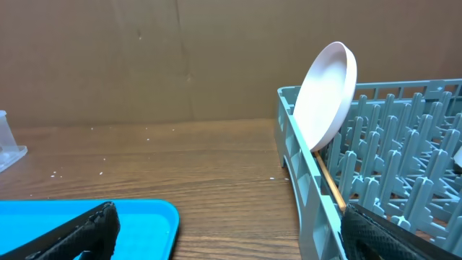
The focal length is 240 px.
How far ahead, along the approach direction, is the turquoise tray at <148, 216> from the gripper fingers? Along the gripper's pointing direction, the turquoise tray at <148, 216> lies ahead of the fingertips by 7.3 inches.
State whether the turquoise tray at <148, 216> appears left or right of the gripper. Aligning the TCP with the turquoise tray at <148, 216> requires a shift to the left.
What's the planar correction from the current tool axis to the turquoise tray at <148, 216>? The alignment correction needed for the turquoise tray at <148, 216> in the gripper frame is 4.7 inches to the left and 7.4 inches down.
